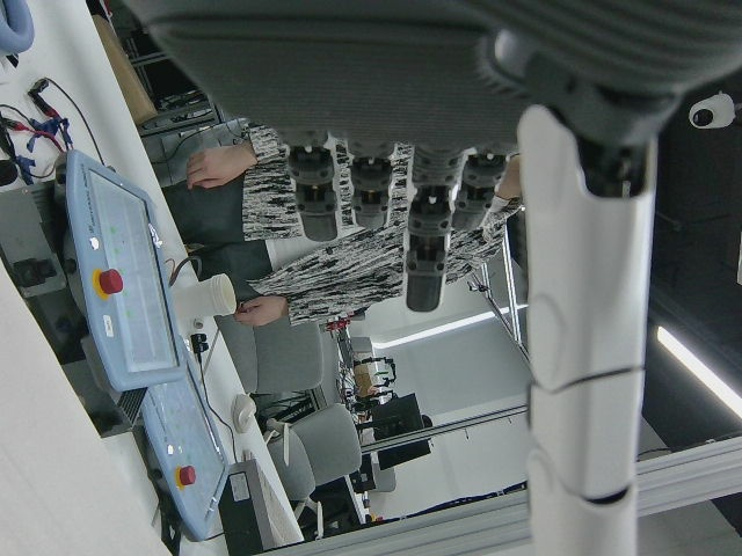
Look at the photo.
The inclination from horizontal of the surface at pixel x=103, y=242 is 2°.
